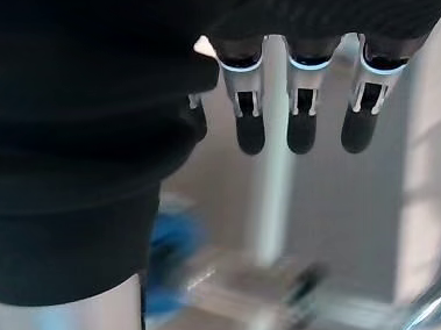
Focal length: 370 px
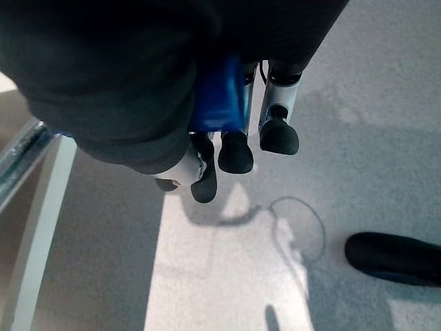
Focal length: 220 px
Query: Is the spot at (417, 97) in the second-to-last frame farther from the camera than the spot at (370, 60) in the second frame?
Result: Yes.
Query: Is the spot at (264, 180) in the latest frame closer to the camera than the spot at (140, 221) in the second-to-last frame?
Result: No.
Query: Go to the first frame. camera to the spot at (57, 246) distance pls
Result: 67 millimetres.
